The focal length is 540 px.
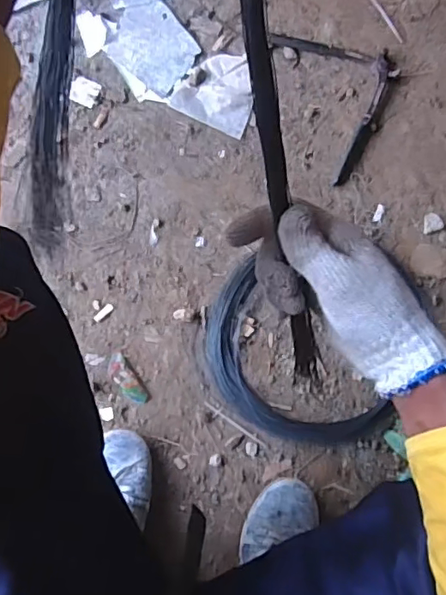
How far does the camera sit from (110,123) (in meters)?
0.839

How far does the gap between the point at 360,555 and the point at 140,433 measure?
1.307 feet

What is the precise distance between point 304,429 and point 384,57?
0.588m

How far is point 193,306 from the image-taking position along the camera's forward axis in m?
0.791

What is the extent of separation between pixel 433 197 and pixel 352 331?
1.906ft

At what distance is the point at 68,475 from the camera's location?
0.407 meters

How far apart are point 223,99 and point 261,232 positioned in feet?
1.750

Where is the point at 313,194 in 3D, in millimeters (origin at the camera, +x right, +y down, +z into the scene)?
(138, -156, 828)

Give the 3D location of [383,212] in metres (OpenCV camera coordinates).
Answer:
(0.248, -0.130, 0.834)

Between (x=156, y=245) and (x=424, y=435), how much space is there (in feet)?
1.766

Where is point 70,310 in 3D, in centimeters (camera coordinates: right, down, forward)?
(-22.0, 2.1, 79.2)

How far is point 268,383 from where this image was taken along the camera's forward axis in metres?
0.781

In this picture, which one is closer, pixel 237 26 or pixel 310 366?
pixel 310 366

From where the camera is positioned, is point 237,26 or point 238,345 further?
point 237,26

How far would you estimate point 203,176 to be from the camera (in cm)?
84.3

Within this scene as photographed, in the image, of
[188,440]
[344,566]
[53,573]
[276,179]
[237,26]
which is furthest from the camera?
[237,26]

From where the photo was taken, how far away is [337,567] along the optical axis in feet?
1.447

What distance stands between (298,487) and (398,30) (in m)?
0.722

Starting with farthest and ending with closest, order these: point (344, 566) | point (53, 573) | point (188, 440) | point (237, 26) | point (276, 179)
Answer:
point (237, 26) > point (188, 440) > point (344, 566) > point (53, 573) > point (276, 179)

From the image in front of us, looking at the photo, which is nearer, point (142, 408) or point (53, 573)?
point (53, 573)

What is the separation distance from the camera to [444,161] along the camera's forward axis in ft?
2.818

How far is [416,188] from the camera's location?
0.846m

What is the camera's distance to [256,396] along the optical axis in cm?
77.5
